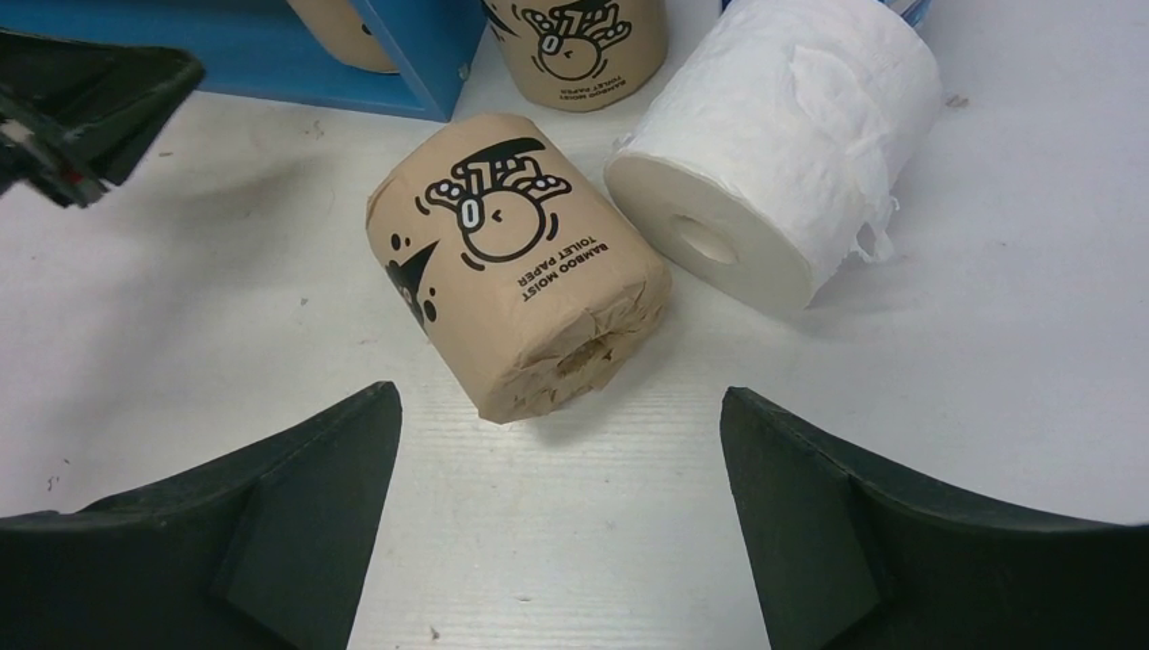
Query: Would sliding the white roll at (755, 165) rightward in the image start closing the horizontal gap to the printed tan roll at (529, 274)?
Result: No.
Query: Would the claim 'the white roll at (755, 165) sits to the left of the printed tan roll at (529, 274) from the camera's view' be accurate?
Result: No.
